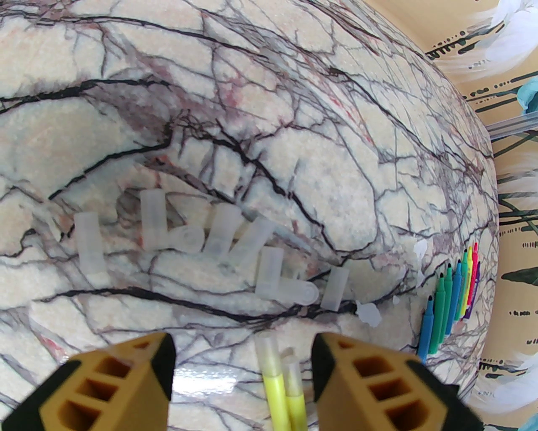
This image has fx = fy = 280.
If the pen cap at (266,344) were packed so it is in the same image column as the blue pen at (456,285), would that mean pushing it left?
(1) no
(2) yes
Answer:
1
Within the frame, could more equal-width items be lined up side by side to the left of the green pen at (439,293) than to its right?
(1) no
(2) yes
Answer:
2
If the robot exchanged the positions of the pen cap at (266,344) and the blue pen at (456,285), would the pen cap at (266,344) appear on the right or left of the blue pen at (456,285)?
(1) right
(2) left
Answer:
1
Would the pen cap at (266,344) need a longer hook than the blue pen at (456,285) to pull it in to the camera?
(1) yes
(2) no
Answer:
2
